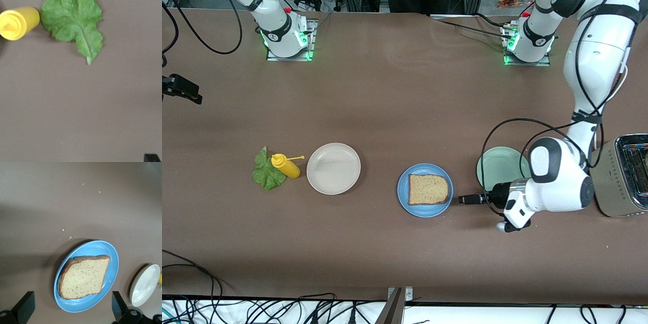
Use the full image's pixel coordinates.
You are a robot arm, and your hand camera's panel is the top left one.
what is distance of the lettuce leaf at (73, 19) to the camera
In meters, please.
0.529 meters or so.
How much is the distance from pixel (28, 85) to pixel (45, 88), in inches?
My estimate is 1.6 inches.
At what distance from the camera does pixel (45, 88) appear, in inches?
Roughly 23.3 inches from the viewpoint.
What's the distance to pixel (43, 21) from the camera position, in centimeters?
53.7 centimeters from the camera.
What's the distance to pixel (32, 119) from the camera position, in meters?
Approximately 0.617 meters.
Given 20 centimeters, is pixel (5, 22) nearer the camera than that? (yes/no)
no
